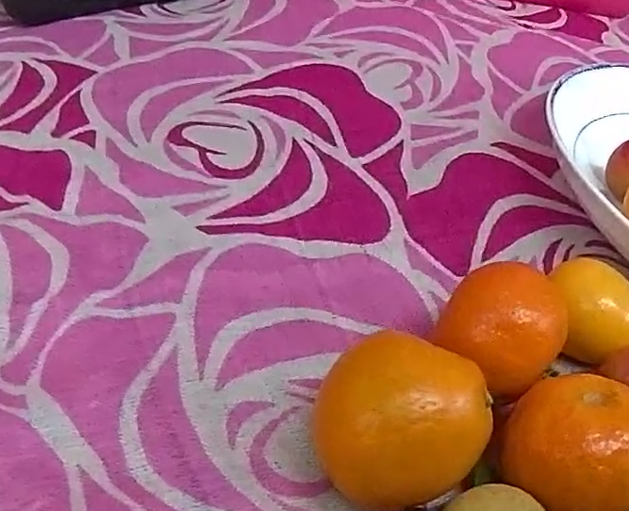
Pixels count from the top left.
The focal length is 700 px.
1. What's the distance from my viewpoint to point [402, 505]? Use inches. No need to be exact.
About 6 inches.
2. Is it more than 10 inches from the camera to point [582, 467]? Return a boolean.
False
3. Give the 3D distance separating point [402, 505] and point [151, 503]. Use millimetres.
About 59 millimetres.
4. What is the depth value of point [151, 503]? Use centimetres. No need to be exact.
About 15 centimetres.
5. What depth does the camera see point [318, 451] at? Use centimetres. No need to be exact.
About 15 centimetres.
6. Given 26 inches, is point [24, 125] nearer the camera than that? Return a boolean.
True
